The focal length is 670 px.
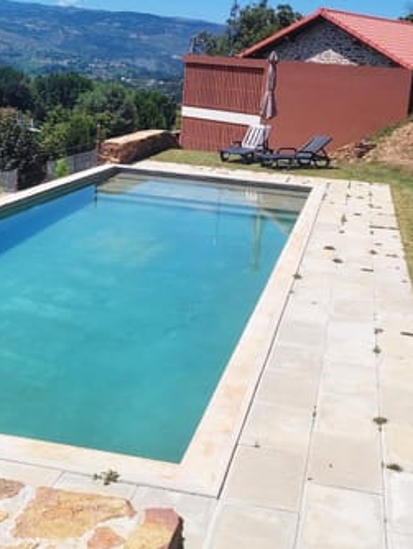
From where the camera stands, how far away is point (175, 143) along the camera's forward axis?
20.6 meters

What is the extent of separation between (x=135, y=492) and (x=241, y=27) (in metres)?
52.9

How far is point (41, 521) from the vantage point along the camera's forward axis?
11.9 ft

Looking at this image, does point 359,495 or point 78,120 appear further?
point 78,120

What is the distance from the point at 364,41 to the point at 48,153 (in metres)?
11.2

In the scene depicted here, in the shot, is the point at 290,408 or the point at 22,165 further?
the point at 22,165

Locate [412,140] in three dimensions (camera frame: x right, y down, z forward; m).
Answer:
(5.77, -3.78, 18.65)

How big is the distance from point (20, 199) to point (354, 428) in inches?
344

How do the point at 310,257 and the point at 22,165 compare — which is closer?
the point at 310,257

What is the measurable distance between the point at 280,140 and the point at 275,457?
16.8 meters

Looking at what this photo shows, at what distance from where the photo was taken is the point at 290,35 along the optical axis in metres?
23.2

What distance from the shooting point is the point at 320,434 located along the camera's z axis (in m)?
5.10

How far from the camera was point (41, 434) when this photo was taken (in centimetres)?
563

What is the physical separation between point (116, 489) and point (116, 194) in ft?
36.0

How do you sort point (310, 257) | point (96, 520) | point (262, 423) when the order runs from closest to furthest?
point (96, 520) → point (262, 423) → point (310, 257)

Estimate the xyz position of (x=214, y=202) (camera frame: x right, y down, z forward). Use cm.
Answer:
(18, -158, 1459)

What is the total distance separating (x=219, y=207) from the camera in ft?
46.8

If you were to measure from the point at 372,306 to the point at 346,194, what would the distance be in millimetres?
7180

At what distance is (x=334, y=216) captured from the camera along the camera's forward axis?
12334mm

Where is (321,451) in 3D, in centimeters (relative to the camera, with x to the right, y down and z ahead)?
(82, 124, 489)

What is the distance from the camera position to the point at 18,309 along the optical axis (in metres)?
8.23

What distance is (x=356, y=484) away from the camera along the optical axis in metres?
4.55

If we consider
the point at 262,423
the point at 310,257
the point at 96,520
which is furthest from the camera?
the point at 310,257
